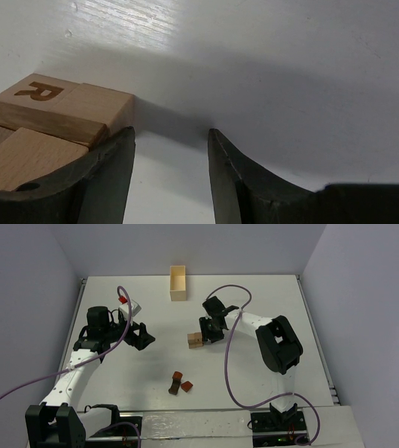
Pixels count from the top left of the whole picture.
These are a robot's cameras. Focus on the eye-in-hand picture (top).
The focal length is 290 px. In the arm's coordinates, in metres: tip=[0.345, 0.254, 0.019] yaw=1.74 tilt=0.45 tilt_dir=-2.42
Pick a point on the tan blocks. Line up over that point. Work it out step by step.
Tan blocks: at (27, 134)
Going straight down, the gripper lands at: (173, 129)
Gap right in the image ≈ -0.048 m
Gap up in the image ≈ 0.019 m
Image right, in the arm's axes = (cos(yaw), sin(yaw)) = (cos(1.74), sin(1.74)) = (-0.168, 0.986)
Image up, in the arm's axes = (-sin(yaw), cos(yaw)) = (-0.986, -0.168)
Move = gap right × image right + gap up × image up = -0.048 × (-0.168, 0.986) + 0.019 × (-0.986, -0.168) = (-0.011, -0.051) m
New position = tip + move = (0.345, 0.254) + (-0.011, -0.051) = (0.334, 0.203) m
Distance to move = √((-0.011)² + (-0.051)²) = 0.052 m
Already lined up (within 0.02 m)? 0.052 ≥ 0.02, so no
